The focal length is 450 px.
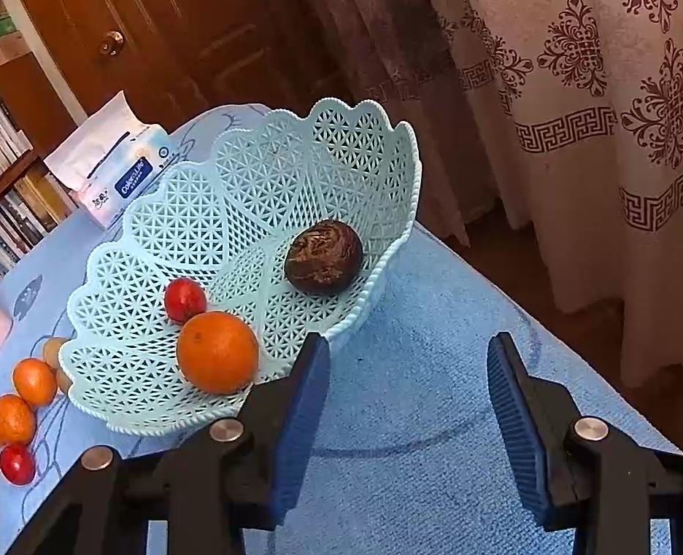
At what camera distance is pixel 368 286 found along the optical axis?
0.14m

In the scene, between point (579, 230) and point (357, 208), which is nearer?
point (357, 208)

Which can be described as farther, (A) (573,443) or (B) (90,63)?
(B) (90,63)

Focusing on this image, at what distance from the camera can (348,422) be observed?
0.569 feet

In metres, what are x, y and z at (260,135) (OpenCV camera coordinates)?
(-0.057, -0.094, 0.288)

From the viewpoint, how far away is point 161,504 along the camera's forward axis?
0.07 metres

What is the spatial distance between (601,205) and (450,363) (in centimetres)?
62.5

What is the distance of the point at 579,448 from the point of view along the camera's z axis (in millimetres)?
69

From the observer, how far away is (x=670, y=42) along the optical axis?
28.0 centimetres

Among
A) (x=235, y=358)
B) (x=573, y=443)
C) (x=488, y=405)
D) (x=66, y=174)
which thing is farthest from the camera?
(x=66, y=174)

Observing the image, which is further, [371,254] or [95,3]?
[95,3]

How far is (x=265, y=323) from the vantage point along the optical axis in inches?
9.16

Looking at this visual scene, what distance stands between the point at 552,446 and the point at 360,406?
0.11 metres

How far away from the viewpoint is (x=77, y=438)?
0.24m

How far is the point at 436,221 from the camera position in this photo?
1.11m

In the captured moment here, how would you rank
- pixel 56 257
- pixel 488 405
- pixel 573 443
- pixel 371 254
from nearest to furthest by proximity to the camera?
pixel 573 443 → pixel 488 405 → pixel 371 254 → pixel 56 257

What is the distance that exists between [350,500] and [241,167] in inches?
8.85

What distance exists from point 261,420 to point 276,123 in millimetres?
234

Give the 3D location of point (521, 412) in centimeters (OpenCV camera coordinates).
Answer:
(3.6, 2.8, 8.3)

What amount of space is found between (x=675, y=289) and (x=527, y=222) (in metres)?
0.58

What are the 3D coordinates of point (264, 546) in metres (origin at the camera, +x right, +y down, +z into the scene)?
(-0.033, 0.104, 0.149)

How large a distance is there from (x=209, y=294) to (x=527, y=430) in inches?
8.99

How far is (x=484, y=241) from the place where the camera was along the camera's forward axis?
3.688 feet
